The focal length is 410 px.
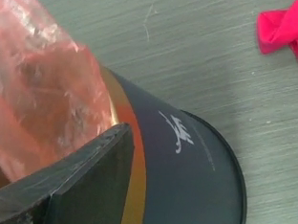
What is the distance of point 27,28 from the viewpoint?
171 millimetres

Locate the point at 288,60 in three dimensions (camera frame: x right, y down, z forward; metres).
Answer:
(0.167, -0.061, 0.472)

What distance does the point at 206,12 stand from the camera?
536 mm

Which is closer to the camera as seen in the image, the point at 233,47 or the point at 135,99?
the point at 135,99

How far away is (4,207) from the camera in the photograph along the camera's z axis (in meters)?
0.086

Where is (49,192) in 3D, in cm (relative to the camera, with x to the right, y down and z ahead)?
(-2.0, 1.7, 9.3)

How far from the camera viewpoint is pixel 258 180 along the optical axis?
0.458m

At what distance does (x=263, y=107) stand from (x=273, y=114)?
0.014m

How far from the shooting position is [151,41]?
0.563 m

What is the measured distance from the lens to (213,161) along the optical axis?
0.391m

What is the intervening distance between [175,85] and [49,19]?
0.364 m

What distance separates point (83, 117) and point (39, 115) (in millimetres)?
20

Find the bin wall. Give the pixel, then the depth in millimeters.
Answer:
[188,189], 320 millimeters

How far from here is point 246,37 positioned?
1.651ft

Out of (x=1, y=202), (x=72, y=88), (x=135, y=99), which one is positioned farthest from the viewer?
(x=135, y=99)

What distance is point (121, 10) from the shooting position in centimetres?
59.7

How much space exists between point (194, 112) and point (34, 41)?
0.354m

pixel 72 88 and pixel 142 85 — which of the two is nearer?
pixel 72 88
